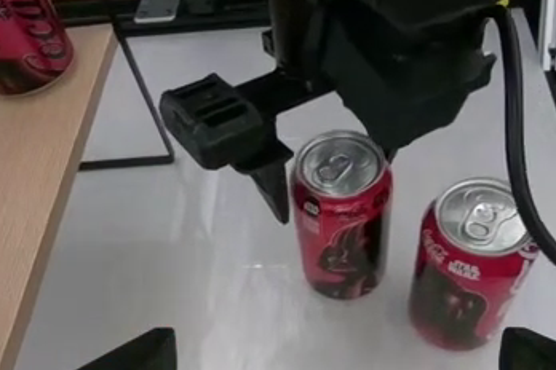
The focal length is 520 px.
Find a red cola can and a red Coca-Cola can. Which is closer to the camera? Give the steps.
Red cola can: pixel (339, 173), depth: about 30.5 cm
Red Coca-Cola can: pixel (478, 252), depth: about 27.2 cm
Comparison: 27.2 < 30.5
Answer: red Coca-Cola can
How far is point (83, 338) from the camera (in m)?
0.41
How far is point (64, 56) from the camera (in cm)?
33.7
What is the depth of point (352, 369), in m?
0.37
